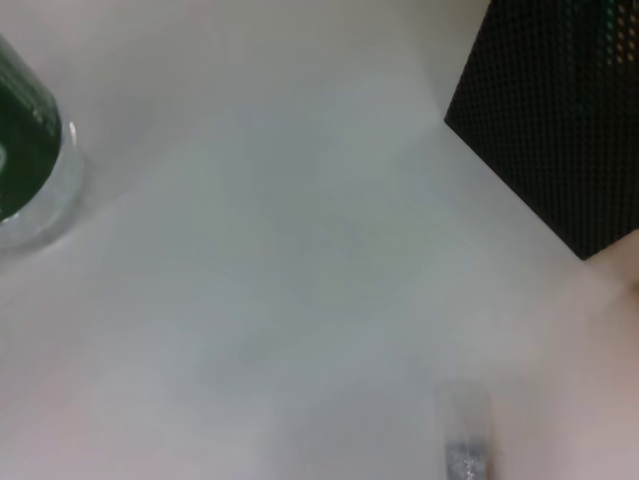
Operator: Which is the far one, point [523, 120] or point [401, 118]?
Robot: Point [401, 118]
Operator: depth from camera for point [572, 271]
Answer in mm.
Robot: 209 millimetres
Operator: How far is point [231, 92] from where the picture was taken? Answer in mm.
Robot: 228 millimetres
Operator: I'm wondering how far point [523, 120] is from point [572, 271]. Answer in mm.
Robot: 60 millimetres
Operator: Find the distance between point [485, 206] and the camera. Answer in mm.
Robot: 216 millimetres
Operator: Compute the depth of point [469, 197] in camera coordinates. Answer in mm.
Robot: 217 millimetres
Operator: Let me know the depth of point [146, 414]. Answer in mm.
Robot: 196 millimetres
